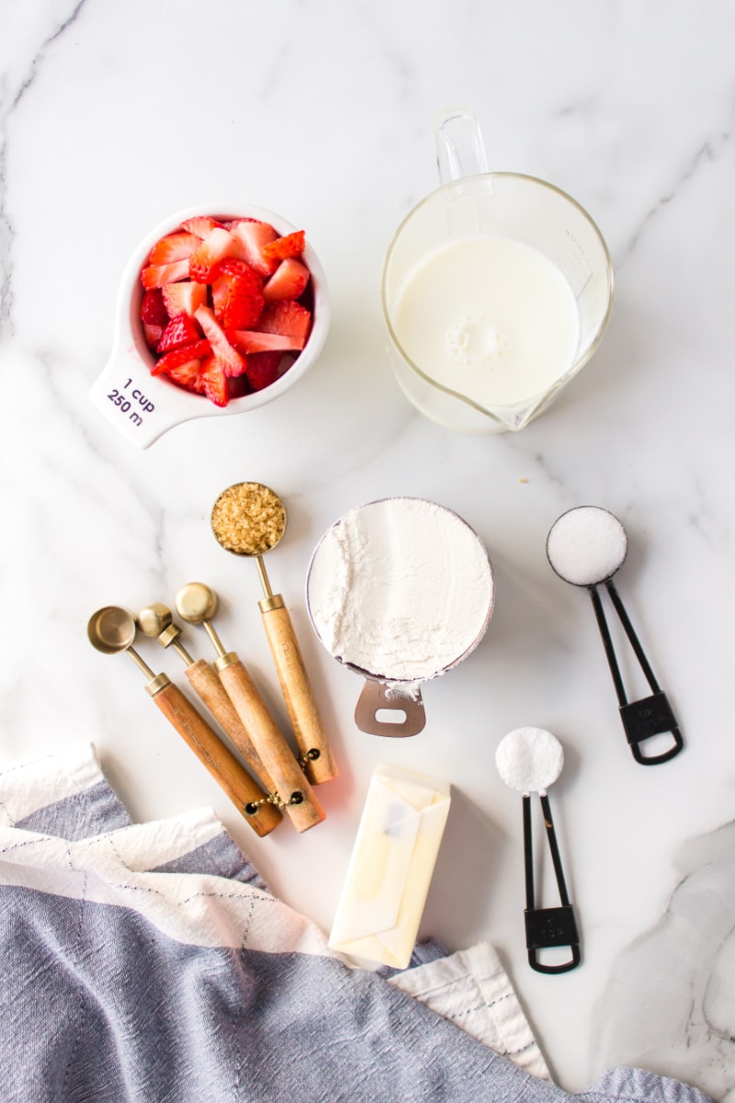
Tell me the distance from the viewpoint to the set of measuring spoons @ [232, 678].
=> 23.3 in
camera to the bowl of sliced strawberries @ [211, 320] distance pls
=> 21.0 in
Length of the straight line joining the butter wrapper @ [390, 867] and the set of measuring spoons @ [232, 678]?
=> 4.2 in
